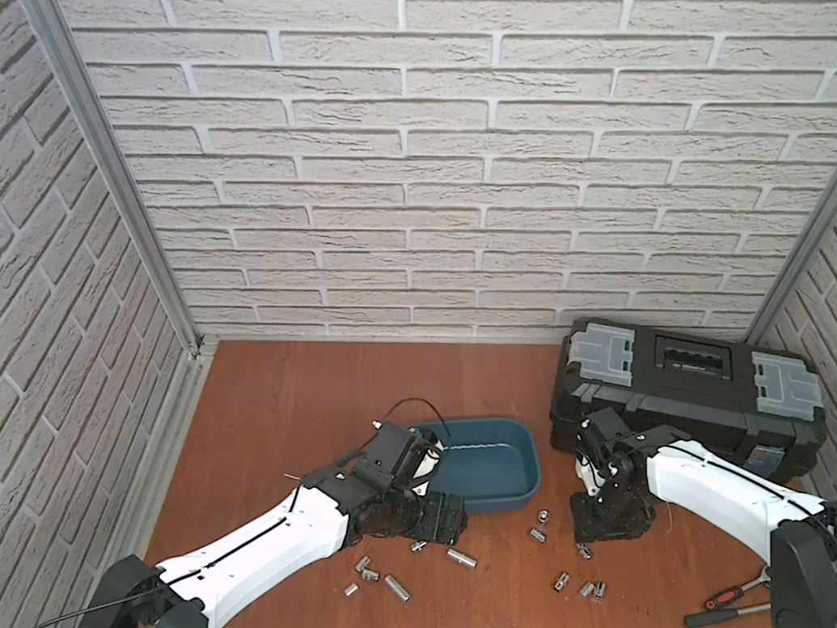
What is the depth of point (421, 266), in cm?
112.9
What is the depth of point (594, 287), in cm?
116.7
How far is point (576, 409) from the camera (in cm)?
94.4
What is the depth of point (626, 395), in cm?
92.2
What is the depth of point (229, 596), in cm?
47.1
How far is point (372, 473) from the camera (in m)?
0.669
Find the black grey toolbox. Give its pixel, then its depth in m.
(741, 397), 0.912 m
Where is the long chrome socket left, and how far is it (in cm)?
(394, 584), 89.7 cm
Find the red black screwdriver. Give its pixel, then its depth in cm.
(722, 607), 87.6 cm
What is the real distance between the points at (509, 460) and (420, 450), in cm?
38.5
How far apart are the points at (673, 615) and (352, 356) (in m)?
0.754
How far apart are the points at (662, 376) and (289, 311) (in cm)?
74.0
